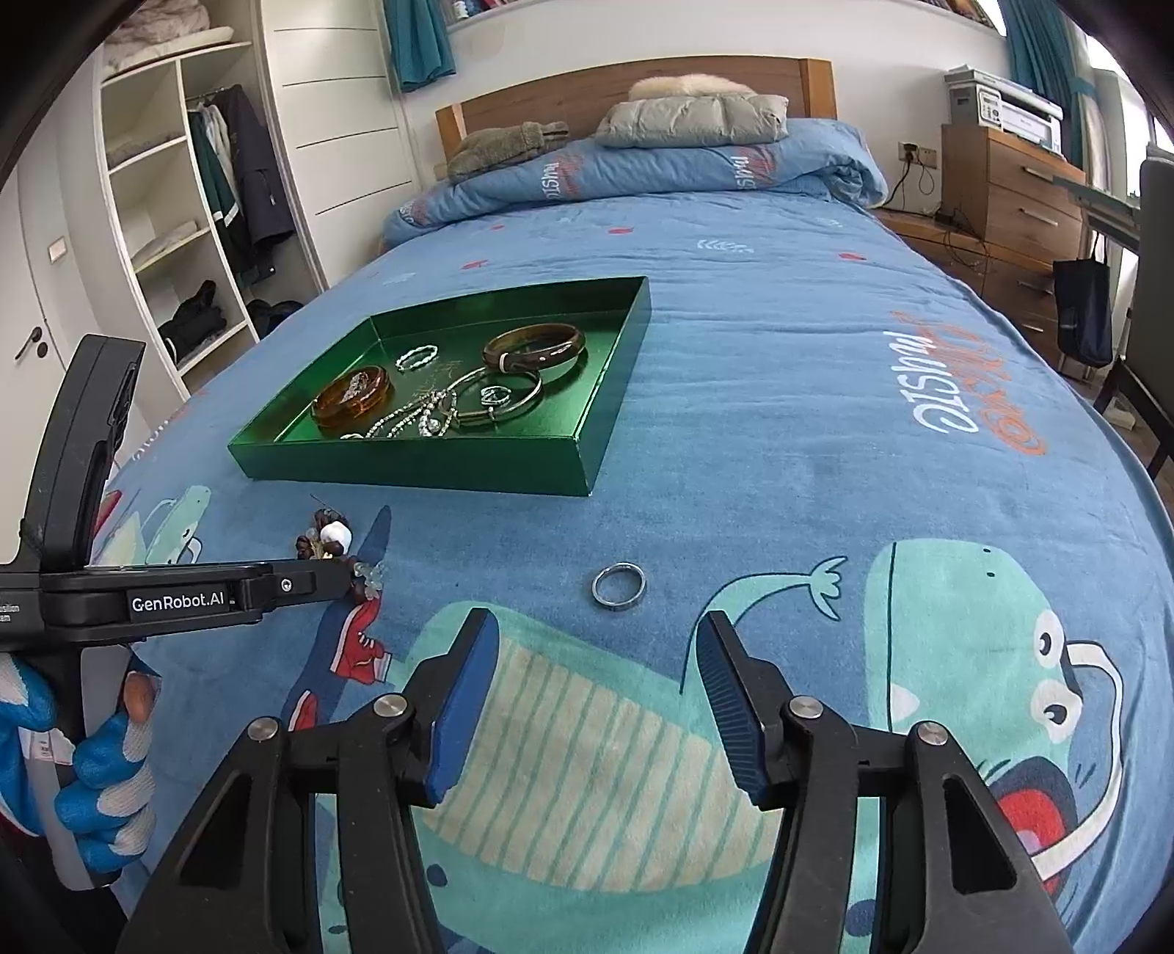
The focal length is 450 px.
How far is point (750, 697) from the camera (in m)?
0.08
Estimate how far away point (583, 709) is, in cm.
14.3
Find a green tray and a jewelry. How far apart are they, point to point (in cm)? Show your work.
Green tray: at (552, 448), depth ≈ 19.5 cm
Jewelry: at (617, 568), depth ≈ 17.9 cm
Offset across the image ≈ 5.7 cm
Depth offset = 19.5 - 17.9 = 1.6 cm
Total distance = sqrt(offset across the image^2 + depth offset^2) = sqrt(5.7^2 + 1.6^2) = 5.9 cm
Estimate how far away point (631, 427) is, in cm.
24.5
